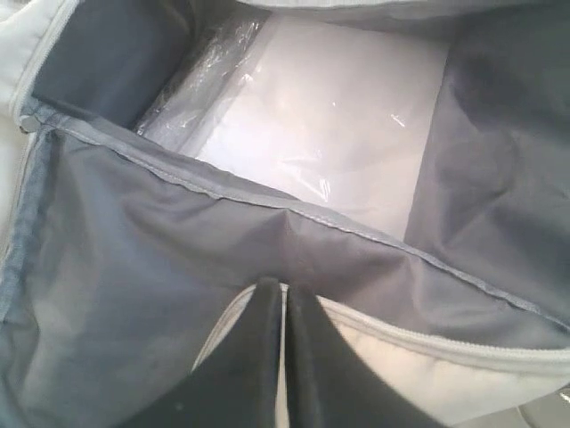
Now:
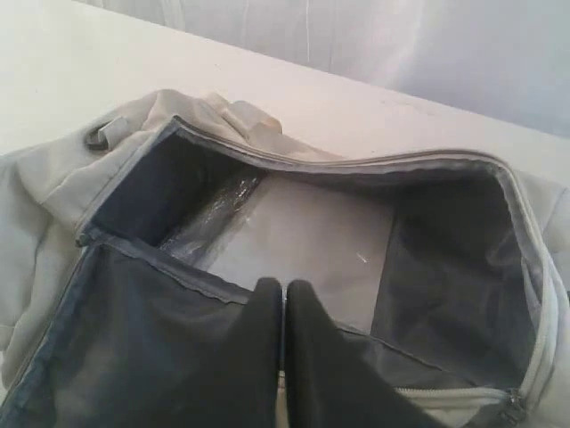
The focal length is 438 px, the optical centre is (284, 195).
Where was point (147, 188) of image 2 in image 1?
[108, 46]
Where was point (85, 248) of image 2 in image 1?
[34, 135]
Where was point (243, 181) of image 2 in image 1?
[240, 25]
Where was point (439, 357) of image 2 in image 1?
[504, 266]
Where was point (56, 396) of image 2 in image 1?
[36, 309]
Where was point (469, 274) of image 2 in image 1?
[556, 144]
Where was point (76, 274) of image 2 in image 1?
[29, 168]
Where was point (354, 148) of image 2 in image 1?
out of view
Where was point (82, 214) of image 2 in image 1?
[13, 91]
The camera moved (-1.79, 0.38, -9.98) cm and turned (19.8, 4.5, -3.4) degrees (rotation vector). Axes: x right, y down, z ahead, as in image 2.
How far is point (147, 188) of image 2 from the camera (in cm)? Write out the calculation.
Match in image 1: (108, 46)
Lens distortion: small
Without the rotation = (108, 46) rotated by (-19.8, -4.5, 3.4) degrees = (83, 190)
Parallax in x = 83 - 147 = -64 px
Pixels from centre = 83 - 284 = -201 px
Depth = (focal length × move right - pixels from centre × move ahead) / parallax = (438 × (-1.79) - (-201) × (-9.98)) / (-64) = (-784.02 - 2005.98) / (-64) = -2790 / (-64) = 43.6 cm
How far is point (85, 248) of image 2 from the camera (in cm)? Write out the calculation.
Match in image 1: (34, 135)
Lens distortion: small
Without the rotation = (34, 135) rotated by (-19.8, -4.5, 3.4) degrees = (-16, 272)
Parallax in x = -16 - 85 = -101 px
Pixels from centre = -16 - 284 = -300 px
Depth = (focal length × move right - pixels from centre × move ahead) / parallax = (438 × (-1.79) - (-300) × (-9.98)) / (-101) = (-784.02 - 2994) / (-101) = -3778.02 / (-101) = 37.4 cm
